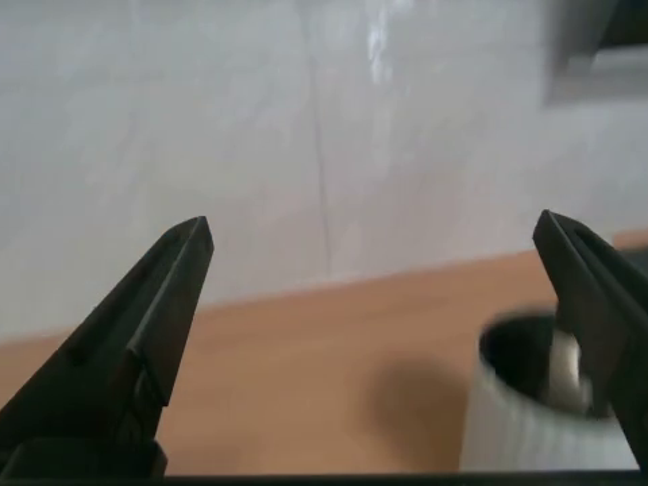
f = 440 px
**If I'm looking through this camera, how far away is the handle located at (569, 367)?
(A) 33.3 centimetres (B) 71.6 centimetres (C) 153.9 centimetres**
A

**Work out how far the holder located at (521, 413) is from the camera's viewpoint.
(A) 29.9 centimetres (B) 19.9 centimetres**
A

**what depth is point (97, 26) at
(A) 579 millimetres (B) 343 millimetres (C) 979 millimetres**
A

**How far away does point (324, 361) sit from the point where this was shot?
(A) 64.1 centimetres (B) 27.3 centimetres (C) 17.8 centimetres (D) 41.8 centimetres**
A

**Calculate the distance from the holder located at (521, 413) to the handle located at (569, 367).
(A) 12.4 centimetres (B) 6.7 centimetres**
B

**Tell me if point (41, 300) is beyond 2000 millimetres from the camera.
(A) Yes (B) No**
B

